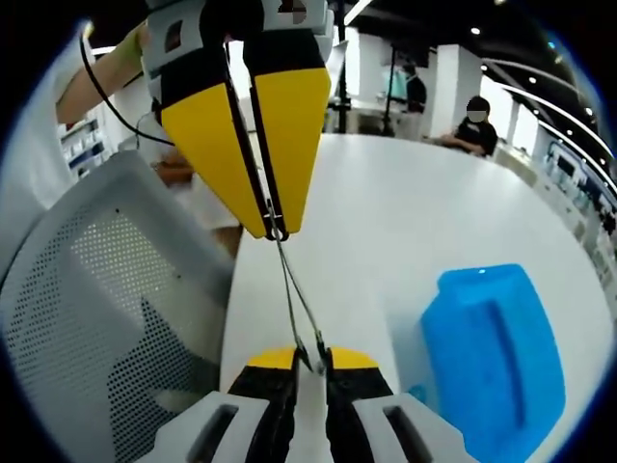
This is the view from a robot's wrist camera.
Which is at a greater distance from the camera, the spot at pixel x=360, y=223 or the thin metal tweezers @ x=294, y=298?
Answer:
The spot at pixel x=360, y=223
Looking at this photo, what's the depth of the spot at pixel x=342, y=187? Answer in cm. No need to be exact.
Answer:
31 cm
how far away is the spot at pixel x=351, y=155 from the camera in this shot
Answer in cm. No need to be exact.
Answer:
43 cm
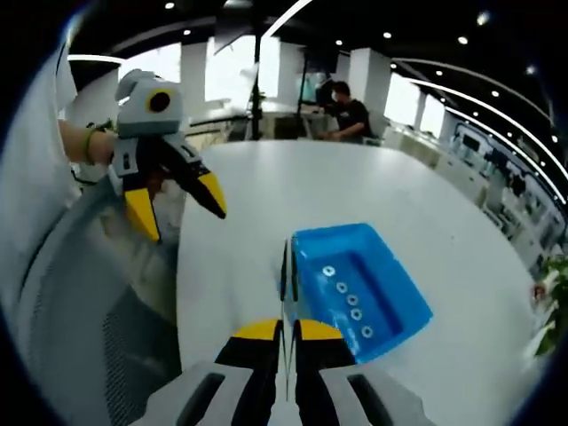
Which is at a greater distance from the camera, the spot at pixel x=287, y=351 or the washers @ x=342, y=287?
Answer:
The washers @ x=342, y=287
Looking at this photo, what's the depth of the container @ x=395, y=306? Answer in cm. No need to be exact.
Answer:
20 cm
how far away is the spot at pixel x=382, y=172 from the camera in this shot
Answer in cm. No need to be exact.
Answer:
60 cm
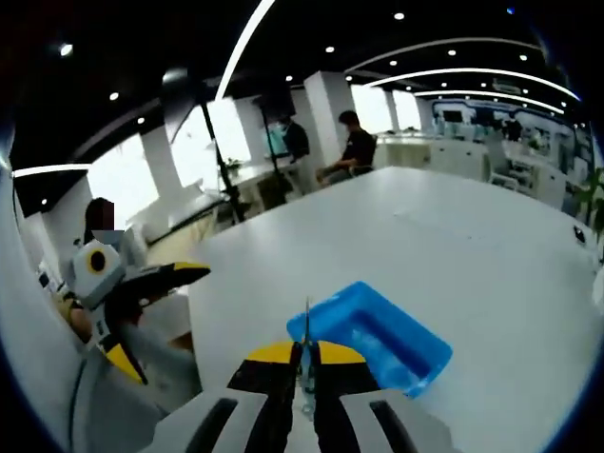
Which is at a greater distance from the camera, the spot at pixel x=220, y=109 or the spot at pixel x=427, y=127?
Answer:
The spot at pixel x=427, y=127
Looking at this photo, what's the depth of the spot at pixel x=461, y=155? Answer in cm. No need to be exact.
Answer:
173 cm
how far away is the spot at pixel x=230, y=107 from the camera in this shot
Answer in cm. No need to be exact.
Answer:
334 cm
